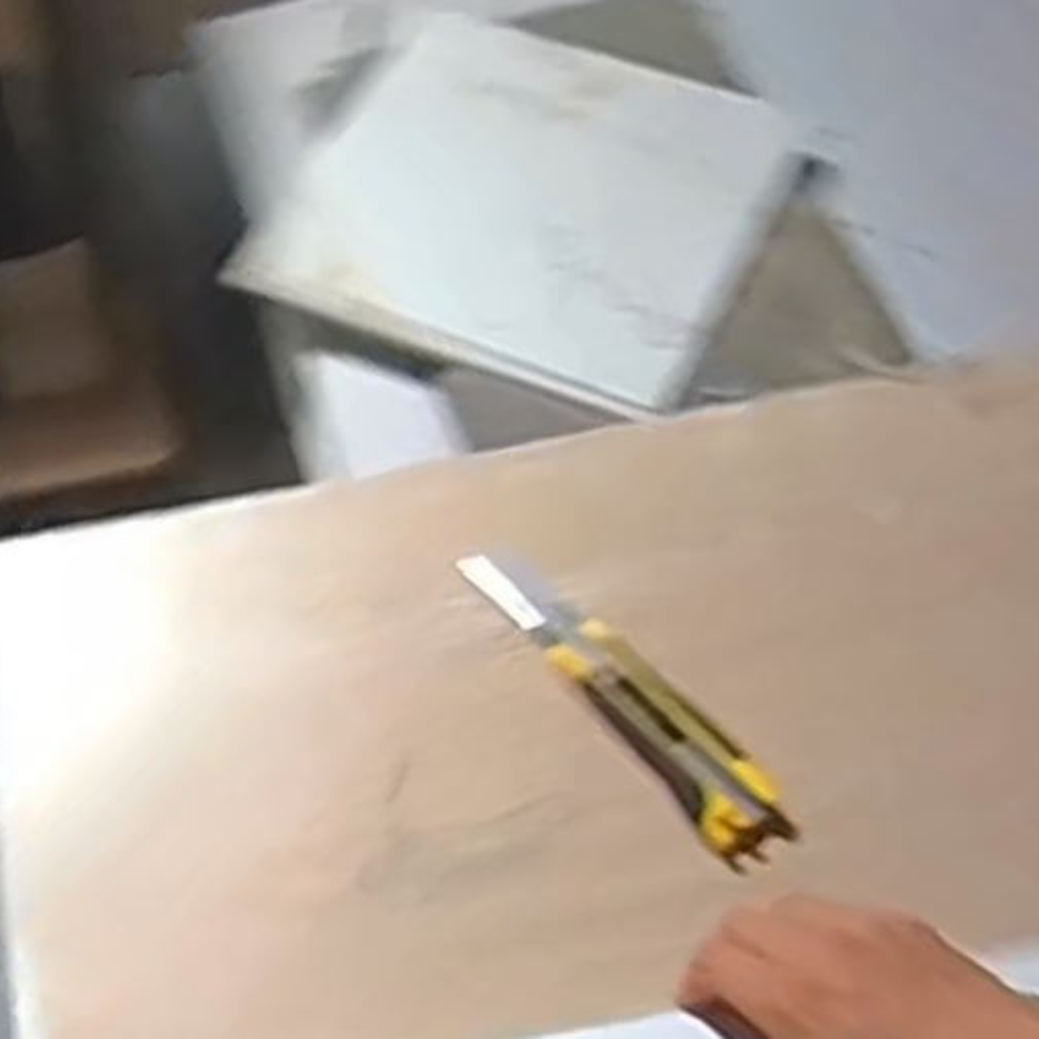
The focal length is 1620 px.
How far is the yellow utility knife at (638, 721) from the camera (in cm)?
77.6
